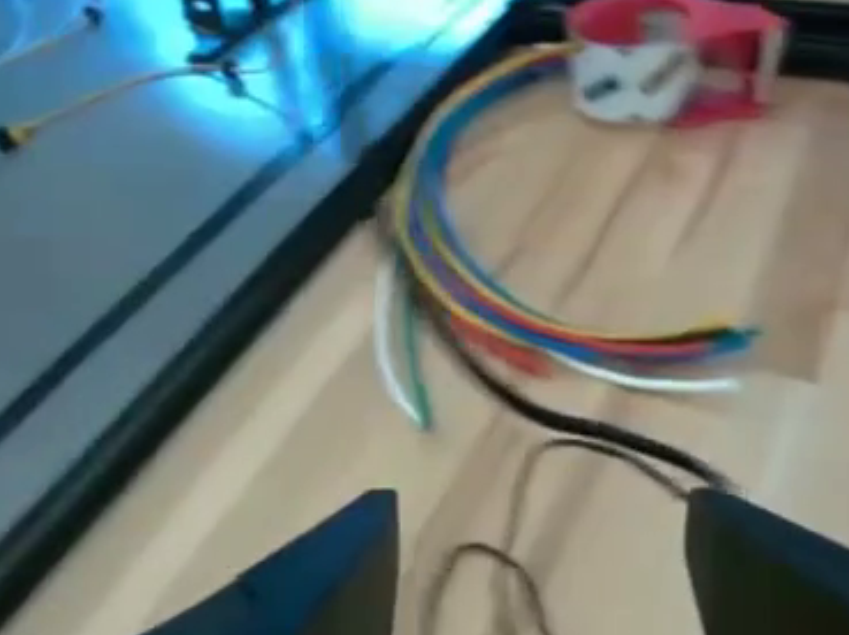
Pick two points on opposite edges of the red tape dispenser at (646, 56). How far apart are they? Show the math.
Real size ≈ 12.6 cm
Endpoints: (574, 53), (776, 62)
Size in pixels = √((776 − 574)² + (62 − 53)²) = 202 px
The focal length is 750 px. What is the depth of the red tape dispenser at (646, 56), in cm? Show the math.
Depth = focal length × real size / size in pixels = 750 × 12.6 / 202 = 46.8 cm
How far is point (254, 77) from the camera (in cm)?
246.6
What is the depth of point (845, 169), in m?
0.44
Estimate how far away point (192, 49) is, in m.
2.67
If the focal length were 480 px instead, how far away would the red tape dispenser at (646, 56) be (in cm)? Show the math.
Depth = focal length × real size / size in pixels = 480 × 12.6 / 202 = 29.9 cm
